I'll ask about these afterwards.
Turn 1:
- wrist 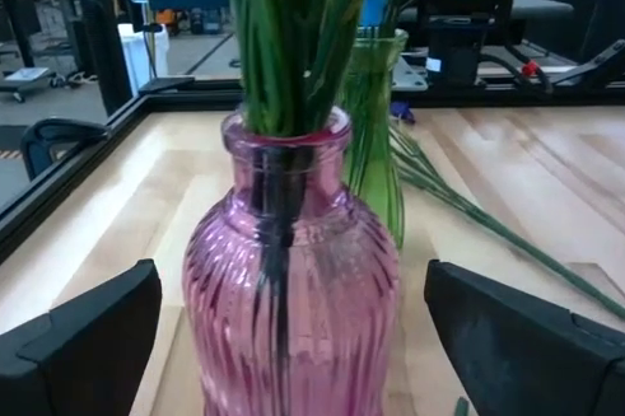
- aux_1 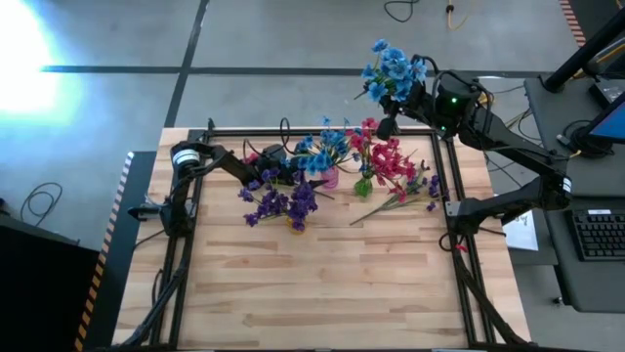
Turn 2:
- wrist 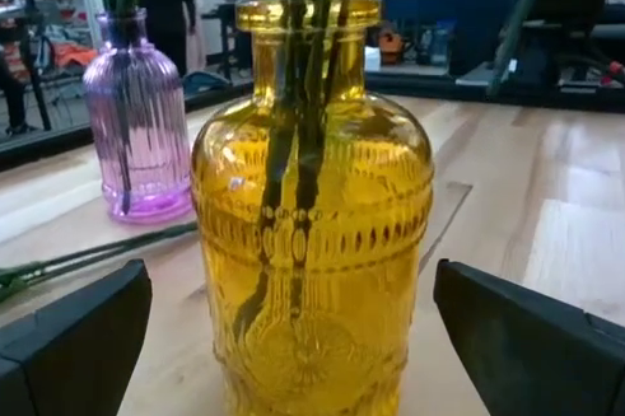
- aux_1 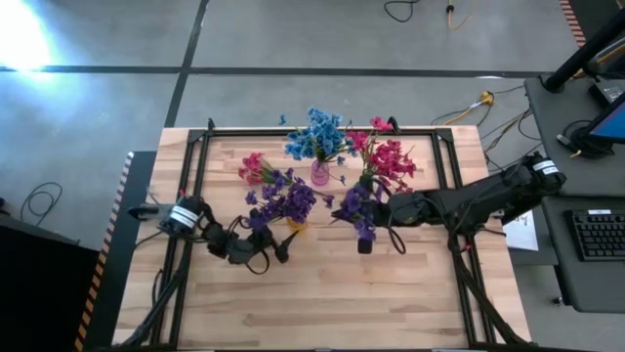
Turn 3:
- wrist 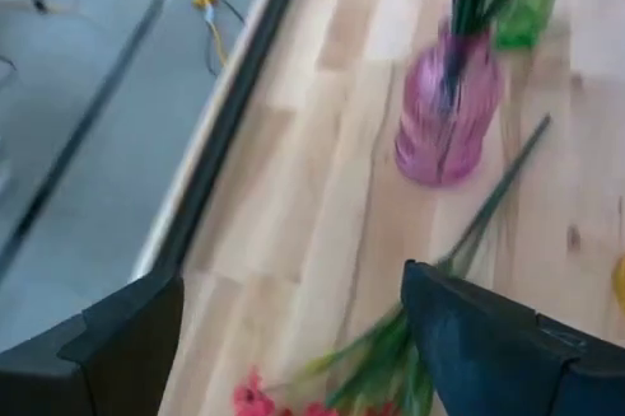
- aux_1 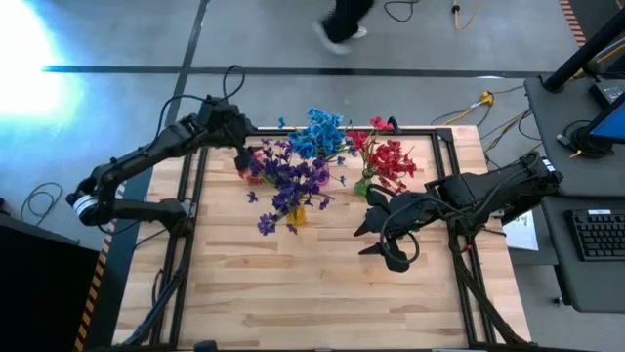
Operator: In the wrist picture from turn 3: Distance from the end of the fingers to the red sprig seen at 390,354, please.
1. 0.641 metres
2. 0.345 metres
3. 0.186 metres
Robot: 3. 0.186 metres
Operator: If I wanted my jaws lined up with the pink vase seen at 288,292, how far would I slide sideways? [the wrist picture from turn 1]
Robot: Left by 0.003 metres
